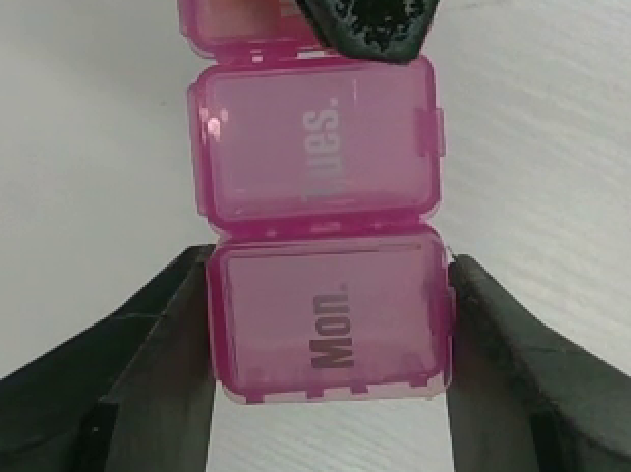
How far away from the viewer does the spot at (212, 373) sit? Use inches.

About 5.4 in.

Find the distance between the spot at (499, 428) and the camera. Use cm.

Somewhere near 9.8 cm.

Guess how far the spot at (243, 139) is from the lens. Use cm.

I'd say 12.6 cm.

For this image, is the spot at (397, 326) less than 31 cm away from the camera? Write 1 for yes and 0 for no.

1

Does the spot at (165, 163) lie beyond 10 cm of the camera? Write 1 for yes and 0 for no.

1

